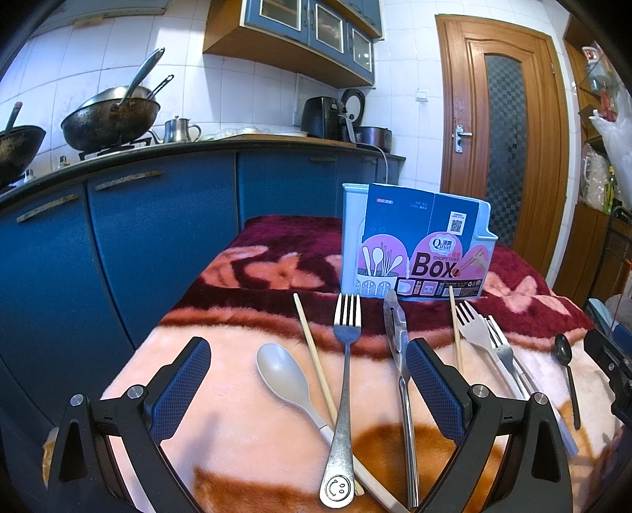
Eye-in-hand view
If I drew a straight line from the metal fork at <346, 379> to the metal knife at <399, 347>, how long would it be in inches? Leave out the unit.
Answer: 2.0
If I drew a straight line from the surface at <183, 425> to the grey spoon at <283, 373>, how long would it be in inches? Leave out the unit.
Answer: 3.1
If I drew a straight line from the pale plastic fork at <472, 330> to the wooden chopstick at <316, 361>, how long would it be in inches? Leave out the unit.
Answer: 5.8
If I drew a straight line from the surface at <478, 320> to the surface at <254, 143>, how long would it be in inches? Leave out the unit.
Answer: 24.3
